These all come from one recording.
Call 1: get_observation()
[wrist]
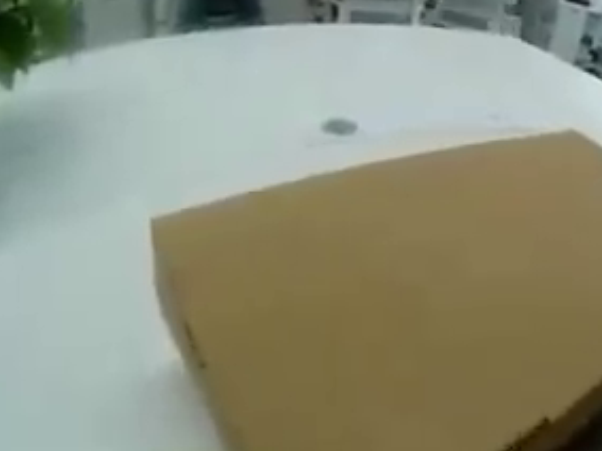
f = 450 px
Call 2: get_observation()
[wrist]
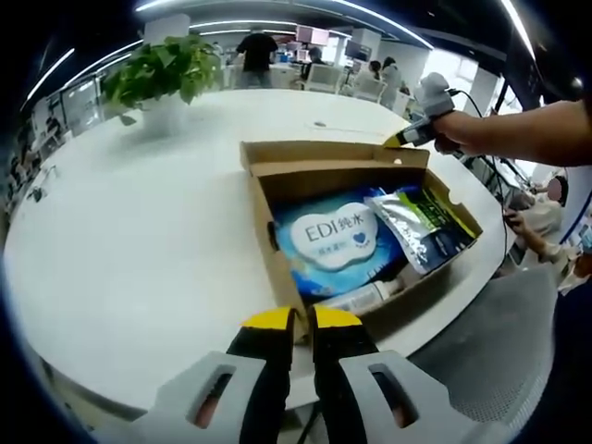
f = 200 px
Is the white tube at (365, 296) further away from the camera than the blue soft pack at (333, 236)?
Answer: No.
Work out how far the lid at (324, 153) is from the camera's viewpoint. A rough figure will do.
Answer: ~376mm.
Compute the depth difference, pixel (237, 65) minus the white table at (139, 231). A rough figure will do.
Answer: ~1813mm.
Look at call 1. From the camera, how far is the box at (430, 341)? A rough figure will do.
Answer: ~136mm.
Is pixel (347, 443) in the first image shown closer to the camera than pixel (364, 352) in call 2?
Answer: No.
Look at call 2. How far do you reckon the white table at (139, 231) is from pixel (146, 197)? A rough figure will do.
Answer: ~80mm.
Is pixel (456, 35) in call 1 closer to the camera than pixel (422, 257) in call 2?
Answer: No.
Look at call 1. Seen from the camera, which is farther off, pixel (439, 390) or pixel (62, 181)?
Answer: Pixel (62, 181).
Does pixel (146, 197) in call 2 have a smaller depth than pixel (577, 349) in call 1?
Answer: No.
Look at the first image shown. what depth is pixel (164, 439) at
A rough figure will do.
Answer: ~206mm.
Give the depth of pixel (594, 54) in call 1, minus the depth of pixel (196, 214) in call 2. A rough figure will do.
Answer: 3442mm.
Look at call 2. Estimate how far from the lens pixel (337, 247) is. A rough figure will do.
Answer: ~219mm.
